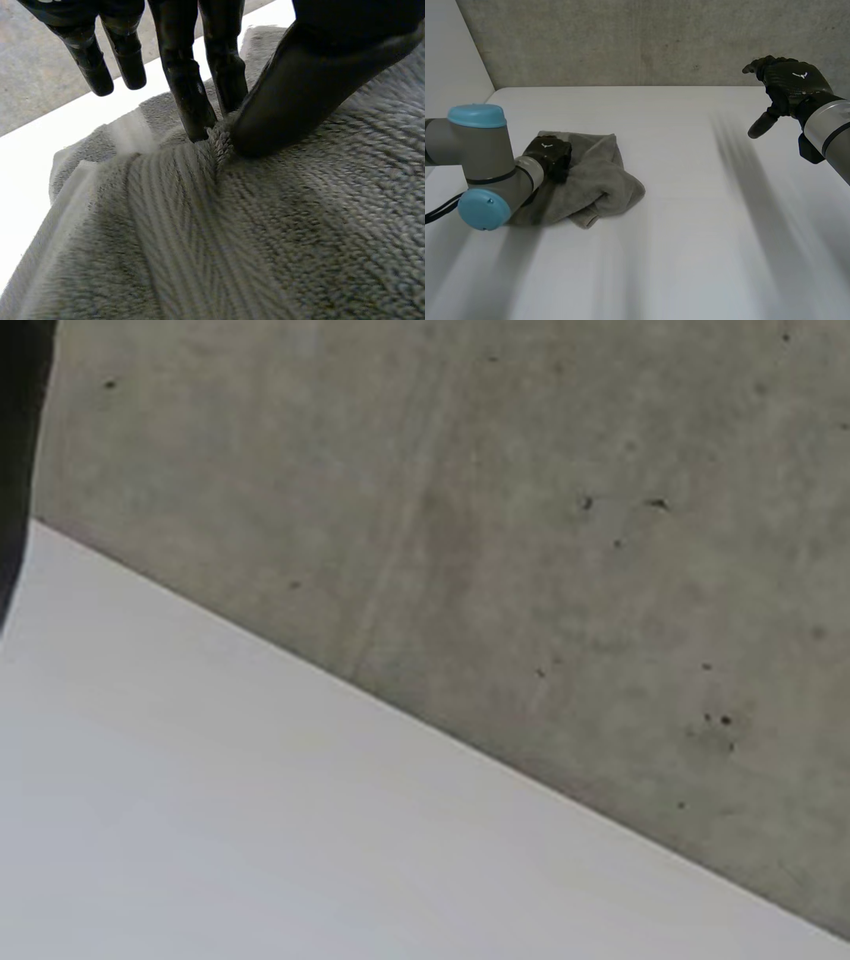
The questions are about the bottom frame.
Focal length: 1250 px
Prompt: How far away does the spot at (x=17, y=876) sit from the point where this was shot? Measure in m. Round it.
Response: Close to 0.47 metres.

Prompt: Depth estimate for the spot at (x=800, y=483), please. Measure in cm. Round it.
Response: It's roughly 60 centimetres from the lens.

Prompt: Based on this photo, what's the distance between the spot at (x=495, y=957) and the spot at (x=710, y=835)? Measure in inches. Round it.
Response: Just about 7 inches.

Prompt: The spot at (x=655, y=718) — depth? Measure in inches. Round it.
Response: Estimated at 26 inches.

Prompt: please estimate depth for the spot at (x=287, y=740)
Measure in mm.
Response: I'd say 632 millimetres.

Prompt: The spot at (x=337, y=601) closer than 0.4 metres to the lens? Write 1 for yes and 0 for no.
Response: 0

